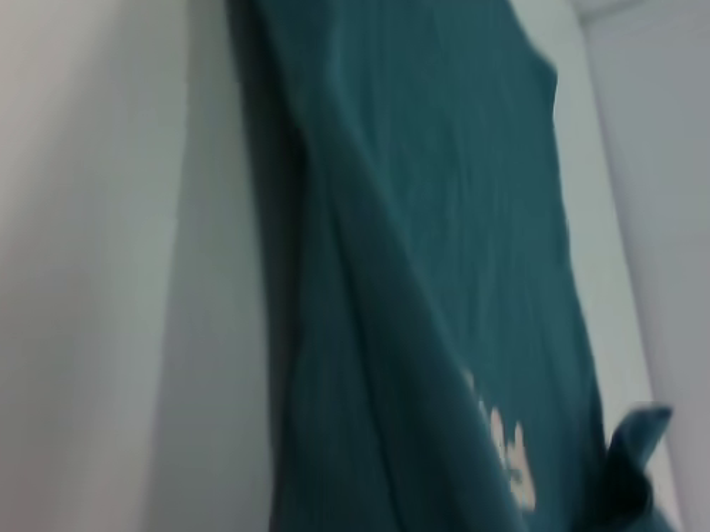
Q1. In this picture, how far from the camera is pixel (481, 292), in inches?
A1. That's 19.6 in.

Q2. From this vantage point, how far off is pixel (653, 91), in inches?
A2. Looks like 44.6 in.

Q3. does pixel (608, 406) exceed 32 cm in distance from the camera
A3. Yes

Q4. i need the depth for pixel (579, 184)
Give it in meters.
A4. Looks like 0.901 m.

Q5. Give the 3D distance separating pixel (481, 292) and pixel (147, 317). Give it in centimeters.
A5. About 29.1 cm.

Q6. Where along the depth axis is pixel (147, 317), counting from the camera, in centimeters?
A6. That's 23.9 cm.

